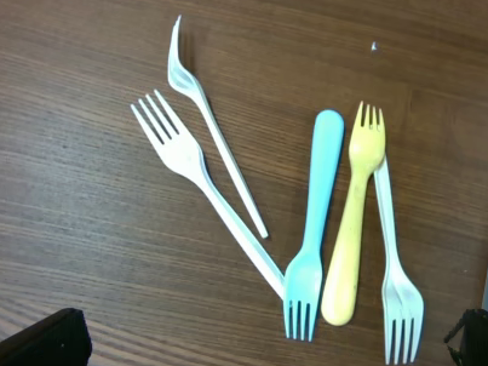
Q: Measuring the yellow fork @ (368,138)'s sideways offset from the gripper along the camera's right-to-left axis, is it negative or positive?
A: negative
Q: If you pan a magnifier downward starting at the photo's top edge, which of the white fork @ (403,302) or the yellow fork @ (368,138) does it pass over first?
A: the yellow fork
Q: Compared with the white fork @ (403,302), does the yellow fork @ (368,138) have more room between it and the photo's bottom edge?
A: yes
